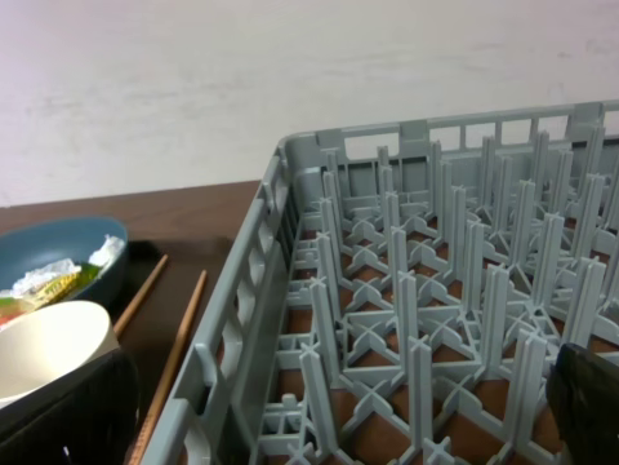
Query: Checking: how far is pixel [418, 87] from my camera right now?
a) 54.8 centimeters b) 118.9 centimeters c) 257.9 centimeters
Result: a
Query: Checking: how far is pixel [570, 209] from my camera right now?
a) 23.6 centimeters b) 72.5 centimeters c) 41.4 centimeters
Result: c
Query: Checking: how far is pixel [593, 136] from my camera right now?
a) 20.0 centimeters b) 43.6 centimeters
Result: b
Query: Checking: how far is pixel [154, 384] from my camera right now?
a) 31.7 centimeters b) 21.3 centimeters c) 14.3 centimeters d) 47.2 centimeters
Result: a
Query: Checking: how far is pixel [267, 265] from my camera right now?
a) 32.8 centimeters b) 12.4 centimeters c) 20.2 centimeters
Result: a
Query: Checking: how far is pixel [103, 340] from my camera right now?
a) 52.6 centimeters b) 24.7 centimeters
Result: b
